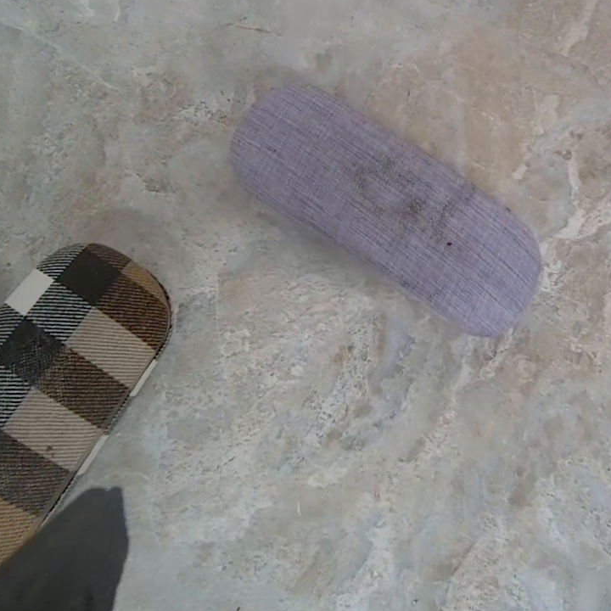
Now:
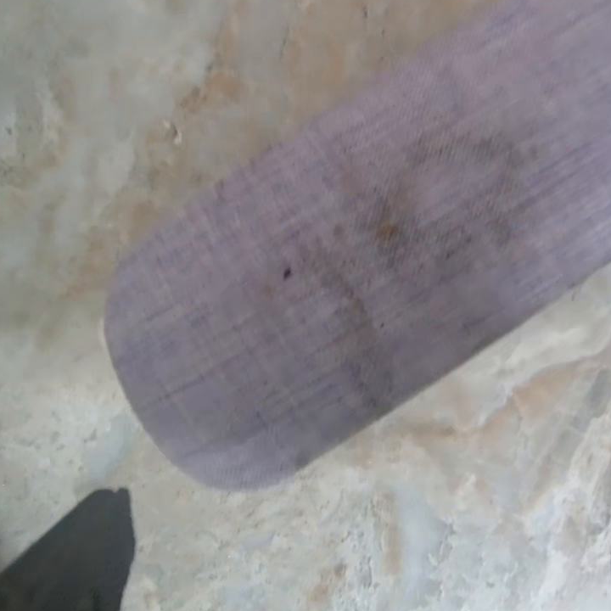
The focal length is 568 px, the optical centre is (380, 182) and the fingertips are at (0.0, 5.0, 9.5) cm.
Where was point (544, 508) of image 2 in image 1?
[462, 341]
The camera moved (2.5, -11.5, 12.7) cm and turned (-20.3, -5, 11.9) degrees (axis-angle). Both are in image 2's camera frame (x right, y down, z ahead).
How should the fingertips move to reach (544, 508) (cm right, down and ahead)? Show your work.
Match in image 1: (462, 341)
Lens distortion: small
With the camera's turn undone = (462, 341) rotated by (20.3, 5, -11.9) degrees = (520, 113)
Disparity in y = 113 - 508 = -395 px
Pixels from centre = 113 - 182 = -69 px
Depth = (focal length * move down - pixels from centre * move ahead) / disparity = (568 * (-11.5) - (-69) * 12.7) / (-395) = (-6532 - (-876.3)) / (-395) = -5655.7 / (-395) = 14.3 cm
Right of the camera: about 4.1 cm
Down from the camera: about 7.7 cm
From the fingertips = (right, down, depth) - fingertips = (4.1, 7.7, 14.3) - (0.0, 5.0, 9.5) = (4.1, 2.7, 4.8) cm
Between the fingers? no
